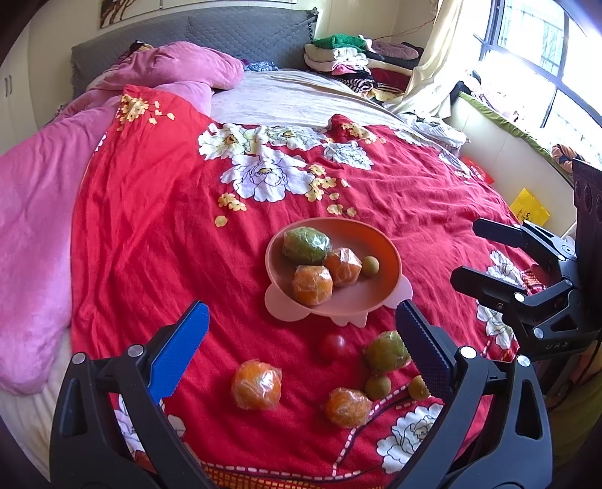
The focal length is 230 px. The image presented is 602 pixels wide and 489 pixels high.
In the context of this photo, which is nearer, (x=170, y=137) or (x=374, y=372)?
(x=374, y=372)

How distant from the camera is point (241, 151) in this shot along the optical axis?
421mm

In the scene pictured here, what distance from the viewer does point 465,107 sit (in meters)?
1.320

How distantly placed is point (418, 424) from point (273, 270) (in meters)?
0.229

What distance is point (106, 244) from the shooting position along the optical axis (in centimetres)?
21.0

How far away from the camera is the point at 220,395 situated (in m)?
0.157

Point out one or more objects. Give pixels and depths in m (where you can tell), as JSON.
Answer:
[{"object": "pink bowl", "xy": [384, 248], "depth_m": 0.280}, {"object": "pink quilt", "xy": [38, 226]}, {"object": "red tomato", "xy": [333, 346], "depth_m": 0.197}, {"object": "wrapped green fruit", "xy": [307, 245], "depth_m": 0.249}, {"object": "small brown fruit", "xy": [370, 266], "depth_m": 0.263}, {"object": "window", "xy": [546, 56]}]

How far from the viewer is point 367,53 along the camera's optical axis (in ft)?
4.284

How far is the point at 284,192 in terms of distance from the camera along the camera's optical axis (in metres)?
0.342

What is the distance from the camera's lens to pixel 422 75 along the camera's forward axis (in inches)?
49.41

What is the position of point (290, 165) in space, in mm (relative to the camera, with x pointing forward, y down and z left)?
(390, -131, 18)

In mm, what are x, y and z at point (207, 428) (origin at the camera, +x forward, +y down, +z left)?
(133, 155, 77)

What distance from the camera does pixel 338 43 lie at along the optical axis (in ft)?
4.112

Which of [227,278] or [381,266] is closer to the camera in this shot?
[227,278]

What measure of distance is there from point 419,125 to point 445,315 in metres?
1.539

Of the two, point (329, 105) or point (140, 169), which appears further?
point (329, 105)

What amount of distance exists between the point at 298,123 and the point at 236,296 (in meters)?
0.531

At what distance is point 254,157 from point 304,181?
126 millimetres
